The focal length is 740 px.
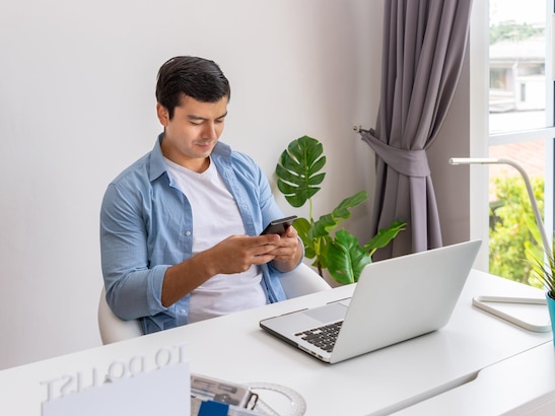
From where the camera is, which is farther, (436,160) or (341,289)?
(436,160)

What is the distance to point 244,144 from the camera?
307 centimetres

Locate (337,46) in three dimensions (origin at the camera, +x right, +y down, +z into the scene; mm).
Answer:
(268, -723, 3309)

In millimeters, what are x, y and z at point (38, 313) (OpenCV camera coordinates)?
(-867, 380, 2668)

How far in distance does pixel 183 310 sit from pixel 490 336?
832 millimetres

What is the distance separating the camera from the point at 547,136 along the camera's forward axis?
363cm

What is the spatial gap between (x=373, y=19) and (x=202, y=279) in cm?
193

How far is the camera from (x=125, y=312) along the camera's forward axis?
1944 mm

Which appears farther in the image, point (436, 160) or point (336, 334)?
point (436, 160)

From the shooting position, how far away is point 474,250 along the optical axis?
1620 mm

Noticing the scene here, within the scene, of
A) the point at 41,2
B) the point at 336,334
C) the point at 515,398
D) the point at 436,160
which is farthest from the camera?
the point at 436,160

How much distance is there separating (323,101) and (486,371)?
1.99 m

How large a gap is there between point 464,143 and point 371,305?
1.91m

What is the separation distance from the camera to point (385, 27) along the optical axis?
3.24 meters

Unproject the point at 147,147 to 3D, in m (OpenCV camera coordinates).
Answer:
(-0.50, -0.23, 2.82)

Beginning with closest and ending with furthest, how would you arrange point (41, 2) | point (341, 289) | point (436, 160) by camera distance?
point (341, 289) → point (41, 2) → point (436, 160)

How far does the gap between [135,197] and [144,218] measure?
7 cm

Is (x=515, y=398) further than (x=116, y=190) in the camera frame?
No

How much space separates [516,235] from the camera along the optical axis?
3.72 m

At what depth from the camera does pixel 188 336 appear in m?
1.70

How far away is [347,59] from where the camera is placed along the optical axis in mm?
3354

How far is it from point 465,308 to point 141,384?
106 centimetres

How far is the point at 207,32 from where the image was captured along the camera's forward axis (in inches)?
114
